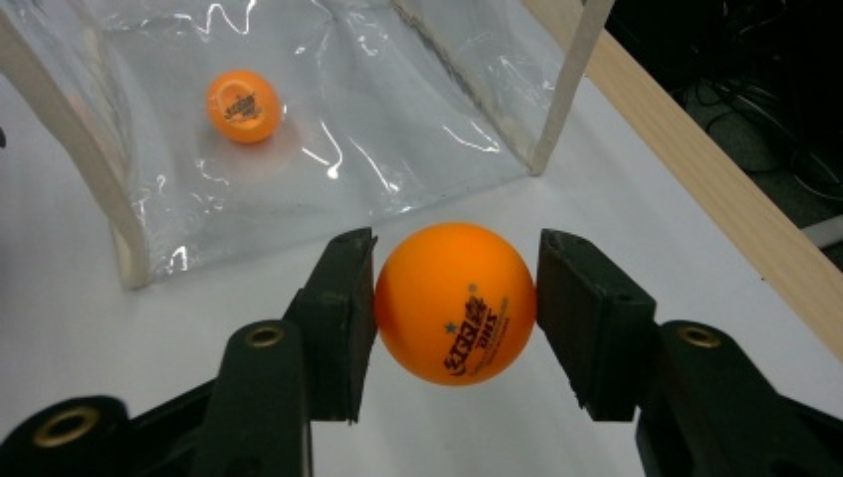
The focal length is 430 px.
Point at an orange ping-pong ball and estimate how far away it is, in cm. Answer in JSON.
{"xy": [243, 104], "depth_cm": 23.8}
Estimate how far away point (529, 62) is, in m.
0.35
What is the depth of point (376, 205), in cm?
25.6
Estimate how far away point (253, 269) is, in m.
0.22
